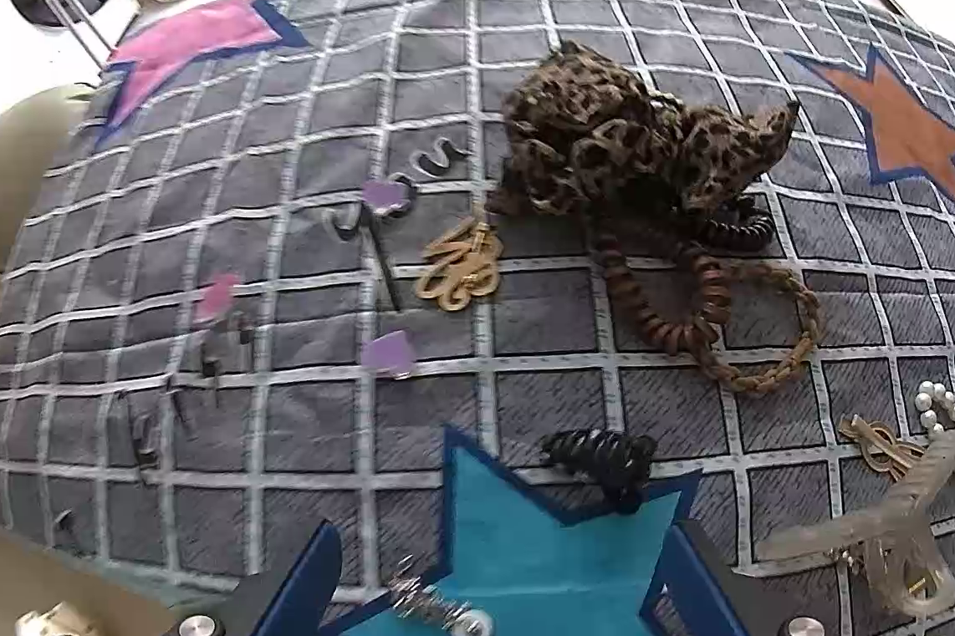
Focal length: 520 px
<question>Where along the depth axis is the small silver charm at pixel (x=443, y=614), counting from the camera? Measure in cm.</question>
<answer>15.8 cm.</answer>
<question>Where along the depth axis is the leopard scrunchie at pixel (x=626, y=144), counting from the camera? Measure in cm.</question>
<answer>16.1 cm.</answer>
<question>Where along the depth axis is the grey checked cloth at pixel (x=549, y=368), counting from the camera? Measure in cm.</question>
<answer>18.0 cm.</answer>
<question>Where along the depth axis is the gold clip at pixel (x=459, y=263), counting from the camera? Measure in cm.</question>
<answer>19.2 cm.</answer>
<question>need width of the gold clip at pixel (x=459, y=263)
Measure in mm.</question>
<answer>38 mm.</answer>
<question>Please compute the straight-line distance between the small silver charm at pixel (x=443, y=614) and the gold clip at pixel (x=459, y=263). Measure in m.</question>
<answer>0.127 m.</answer>
